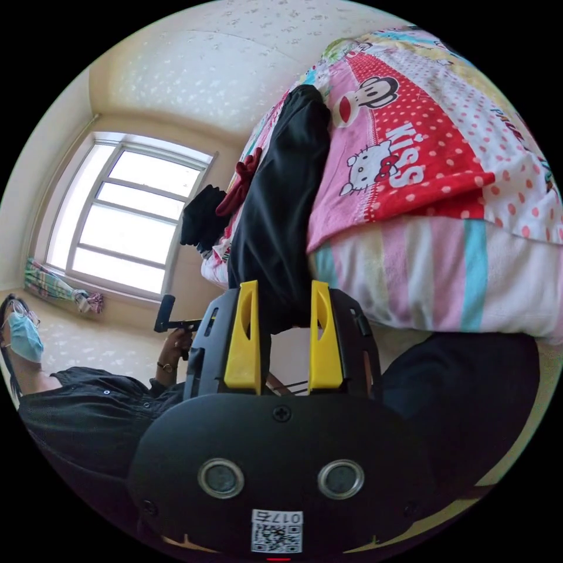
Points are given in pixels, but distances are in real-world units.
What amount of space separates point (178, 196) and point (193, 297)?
110.7 centimetres

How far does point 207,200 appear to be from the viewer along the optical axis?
700 millimetres

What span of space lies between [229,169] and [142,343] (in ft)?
6.160

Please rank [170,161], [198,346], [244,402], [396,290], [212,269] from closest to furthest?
[244,402], [198,346], [396,290], [212,269], [170,161]

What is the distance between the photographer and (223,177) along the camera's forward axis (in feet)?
4.719

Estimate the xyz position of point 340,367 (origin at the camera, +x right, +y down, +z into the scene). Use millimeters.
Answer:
(25, 34, 64)

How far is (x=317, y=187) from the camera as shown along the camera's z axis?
19.3 cm

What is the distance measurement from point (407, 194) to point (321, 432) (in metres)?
0.141

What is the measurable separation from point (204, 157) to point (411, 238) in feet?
6.964

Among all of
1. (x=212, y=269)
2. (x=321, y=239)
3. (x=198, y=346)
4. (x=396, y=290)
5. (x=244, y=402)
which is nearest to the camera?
(x=244, y=402)

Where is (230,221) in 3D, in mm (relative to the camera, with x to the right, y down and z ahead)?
(-228, -286, 657)

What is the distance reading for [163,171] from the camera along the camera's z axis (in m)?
1.272

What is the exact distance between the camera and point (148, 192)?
1.222 meters

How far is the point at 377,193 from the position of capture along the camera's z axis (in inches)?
4.35

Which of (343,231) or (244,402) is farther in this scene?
(343,231)

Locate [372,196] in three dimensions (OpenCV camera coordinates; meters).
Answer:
(0.076, -0.077, 0.115)

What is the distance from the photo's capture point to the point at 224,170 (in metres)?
1.430

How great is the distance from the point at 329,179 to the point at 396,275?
0.478 ft

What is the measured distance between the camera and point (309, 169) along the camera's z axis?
7.85 inches

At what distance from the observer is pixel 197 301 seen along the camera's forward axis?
1506mm

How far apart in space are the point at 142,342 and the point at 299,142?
1.600 meters

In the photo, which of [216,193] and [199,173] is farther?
[199,173]

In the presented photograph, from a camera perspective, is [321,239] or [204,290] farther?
[204,290]
